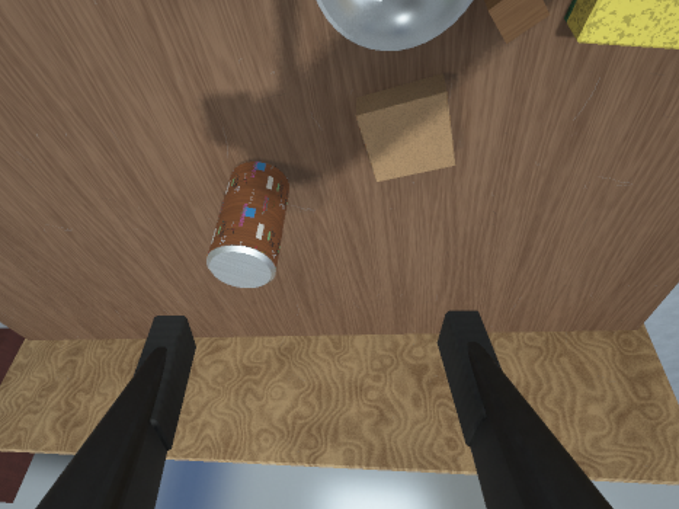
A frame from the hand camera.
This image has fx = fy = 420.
> checking depth order, the box @ column 407, row 128 or the surface at column 83, row 151 nearer the camera?
The box @ column 407, row 128 is closer.
> If you measured straight from the box @ column 407, row 128 to the can @ column 249, row 226 with a ruler, what would you get in centimeters?
My estimate is 16.4 cm.
> Measure how far the surface at column 620, row 275 and the surface at column 128, row 294 are from each other. Give it in centimeters.
Straight line: 71.5 cm.
> Along the viewing direction, how far away is the can @ column 249, row 226 in centimeters?
Close to 38.2 cm.
> Tell me the distance from the viewpoint to the surface at column 620, row 275. Give it in centimeters.
I'd estimate 57.2 cm.
> What's the camera's distance to the surface at column 620, row 281 in centimeters?
58.1 cm, roughly.
> The surface at column 9, row 42 vs the surface at column 628, row 310, which is nearer the lens?
The surface at column 9, row 42 is nearer the lens.
> The surface at column 628, row 310 is how far from the surface at column 83, row 151 in centimeters?
roughly 74.2 cm
